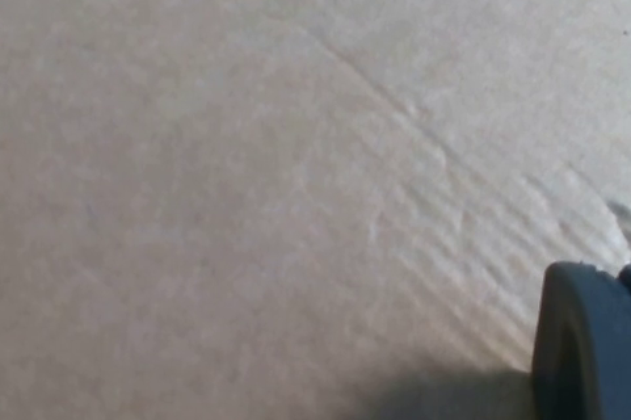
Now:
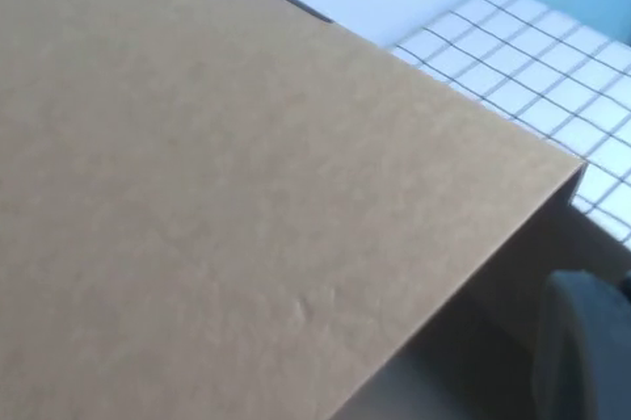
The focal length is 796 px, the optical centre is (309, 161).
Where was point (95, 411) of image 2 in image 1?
out of view
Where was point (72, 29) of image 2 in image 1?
out of view
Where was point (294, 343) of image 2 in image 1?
hidden
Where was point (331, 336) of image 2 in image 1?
out of view
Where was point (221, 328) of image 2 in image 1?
[431, 291]
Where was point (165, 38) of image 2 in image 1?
out of view
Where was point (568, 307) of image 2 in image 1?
on the gripper
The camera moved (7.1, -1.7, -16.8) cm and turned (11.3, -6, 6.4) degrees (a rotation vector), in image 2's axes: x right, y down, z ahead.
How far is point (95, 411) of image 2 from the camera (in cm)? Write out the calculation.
Match in image 1: out of view, so can't triangulate
Depth by eye ~ 27.1 cm
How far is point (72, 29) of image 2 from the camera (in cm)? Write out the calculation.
Match in image 1: out of view, so can't triangulate
Depth by eye ~ 41.8 cm
